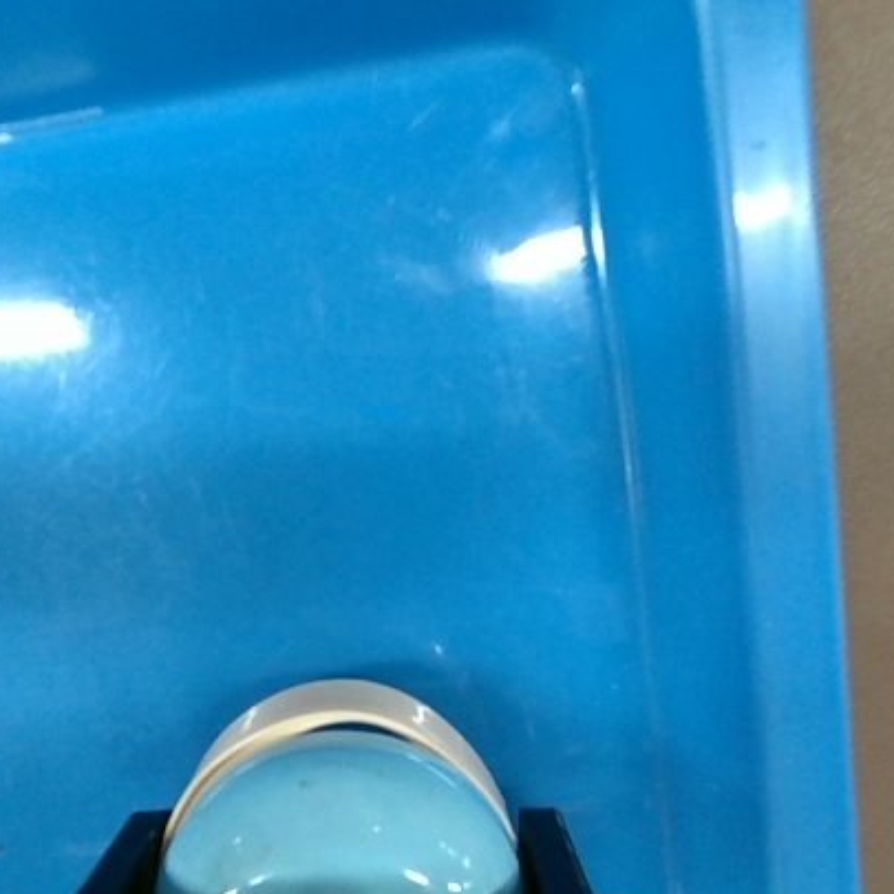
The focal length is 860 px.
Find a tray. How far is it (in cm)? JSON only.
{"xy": [782, 444], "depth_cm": 12.4}
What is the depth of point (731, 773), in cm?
14.1
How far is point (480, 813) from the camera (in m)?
0.129
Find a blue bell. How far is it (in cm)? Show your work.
Location: (341, 886)
Endpoints: (160, 869), (519, 869)
Span in the image = 519 − 160 = 359 px
Physical span ≈ 5.3 cm
Distance = focal length × physical span / span in the image = 860 × 5.3 / 359 = 12.7 cm
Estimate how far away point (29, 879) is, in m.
0.172
